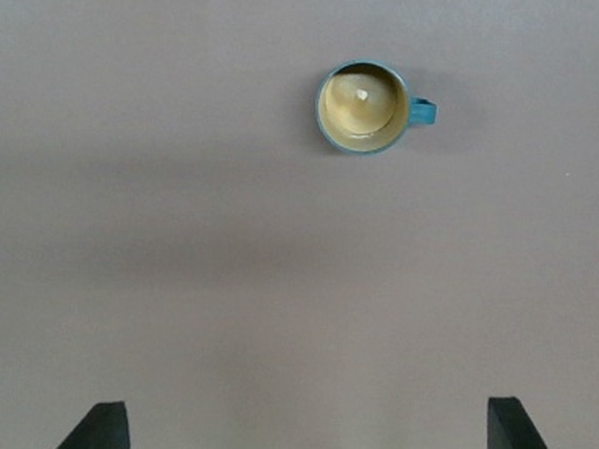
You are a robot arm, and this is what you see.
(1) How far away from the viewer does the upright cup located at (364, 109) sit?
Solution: Looks like 60.4 centimetres.
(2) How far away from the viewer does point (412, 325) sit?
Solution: Looks like 67.0 centimetres.
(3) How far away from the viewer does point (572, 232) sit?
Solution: Looks like 62.4 centimetres.
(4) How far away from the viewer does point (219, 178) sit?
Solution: Looks like 64.4 centimetres.
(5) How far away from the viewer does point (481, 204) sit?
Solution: Looks like 62.5 centimetres.
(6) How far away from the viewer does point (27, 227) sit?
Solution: Looks like 67.8 centimetres.
